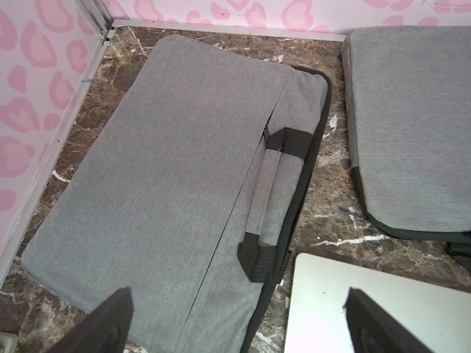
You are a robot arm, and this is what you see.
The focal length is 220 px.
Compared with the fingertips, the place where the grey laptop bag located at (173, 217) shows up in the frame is higher.
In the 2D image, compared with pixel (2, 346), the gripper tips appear higher.
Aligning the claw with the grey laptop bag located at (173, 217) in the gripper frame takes 8.1 cm to the left and 8.4 cm down.
